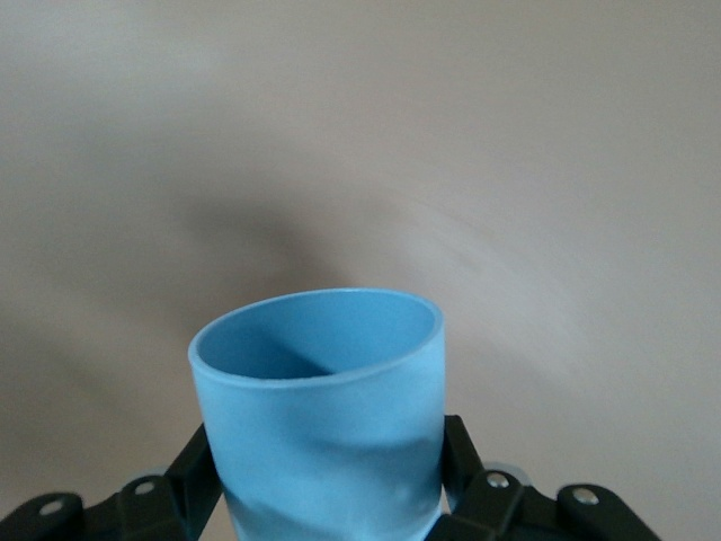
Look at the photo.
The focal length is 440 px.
cup in frame:
yes
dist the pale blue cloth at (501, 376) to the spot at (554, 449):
no pale blue cloth in this image
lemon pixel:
no lemon visible
